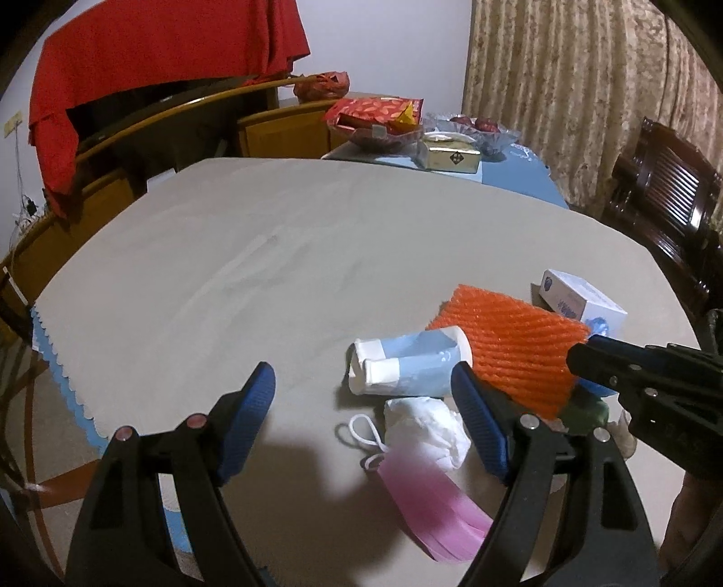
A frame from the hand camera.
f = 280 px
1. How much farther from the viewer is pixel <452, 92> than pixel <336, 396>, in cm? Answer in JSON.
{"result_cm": 164.8}
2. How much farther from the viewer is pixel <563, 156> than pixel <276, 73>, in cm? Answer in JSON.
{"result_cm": 76.4}
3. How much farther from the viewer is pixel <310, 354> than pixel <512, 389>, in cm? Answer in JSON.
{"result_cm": 6.4}
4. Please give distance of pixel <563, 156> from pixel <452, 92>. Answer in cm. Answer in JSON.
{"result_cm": 108.3}
